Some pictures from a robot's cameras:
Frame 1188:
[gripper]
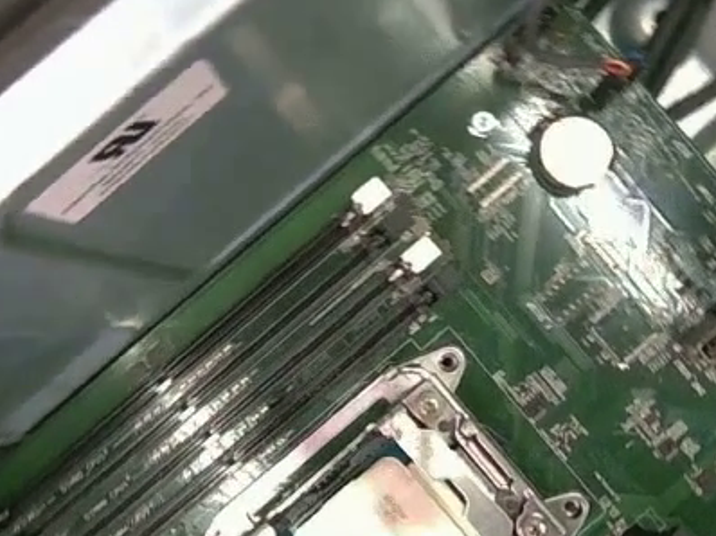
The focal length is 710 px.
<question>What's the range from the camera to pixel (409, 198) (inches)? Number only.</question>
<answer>8.2</answer>
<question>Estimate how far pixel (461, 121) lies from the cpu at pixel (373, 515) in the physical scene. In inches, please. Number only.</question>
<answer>4.6</answer>
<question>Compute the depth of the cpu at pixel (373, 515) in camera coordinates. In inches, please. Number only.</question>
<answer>7.7</answer>
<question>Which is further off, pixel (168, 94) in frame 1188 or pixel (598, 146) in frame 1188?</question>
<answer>pixel (598, 146) in frame 1188</answer>
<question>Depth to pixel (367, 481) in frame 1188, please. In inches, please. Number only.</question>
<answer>7.8</answer>
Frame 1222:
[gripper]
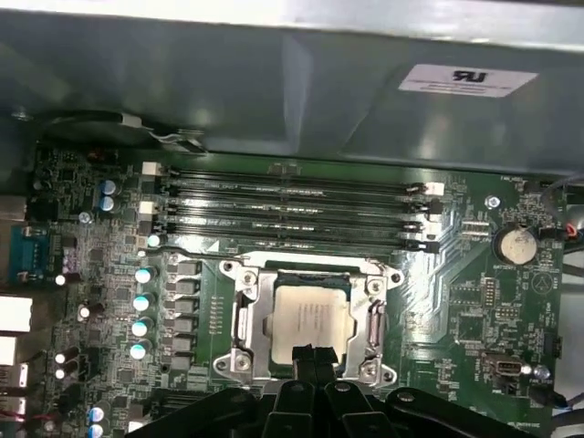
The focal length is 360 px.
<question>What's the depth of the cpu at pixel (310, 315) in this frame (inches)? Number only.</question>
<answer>7.8</answer>
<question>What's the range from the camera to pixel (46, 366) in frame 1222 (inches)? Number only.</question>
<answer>8.0</answer>
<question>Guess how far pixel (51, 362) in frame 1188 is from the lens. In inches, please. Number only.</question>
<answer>6.5</answer>
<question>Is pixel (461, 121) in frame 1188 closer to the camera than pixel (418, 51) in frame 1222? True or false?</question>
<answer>false</answer>
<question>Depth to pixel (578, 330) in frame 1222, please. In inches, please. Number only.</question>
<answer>8.7</answer>
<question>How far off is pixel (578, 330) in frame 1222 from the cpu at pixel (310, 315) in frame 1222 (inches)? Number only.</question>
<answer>6.7</answer>
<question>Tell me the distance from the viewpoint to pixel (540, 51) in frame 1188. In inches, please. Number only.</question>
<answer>8.3</answer>
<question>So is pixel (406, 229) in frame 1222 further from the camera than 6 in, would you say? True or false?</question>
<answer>true</answer>
